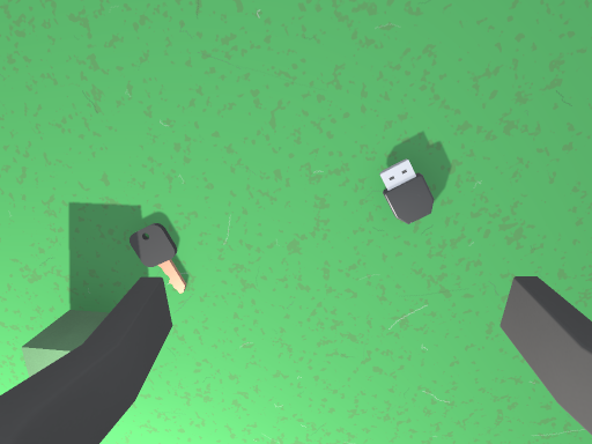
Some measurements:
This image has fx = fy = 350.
What's the spatial distance between the plug at pixel (406,192) and the surface at (562,413)?
163 mm

What's the spatial distance between the key at pixel (157,252) and the surface at (208,378)?
87 mm

What's the spatial distance between the surface at (532,404) and the surface at (382,423)?
85 mm

What's the spatial distance between the surface at (546,222) and the surface at (312,202)?
112 mm

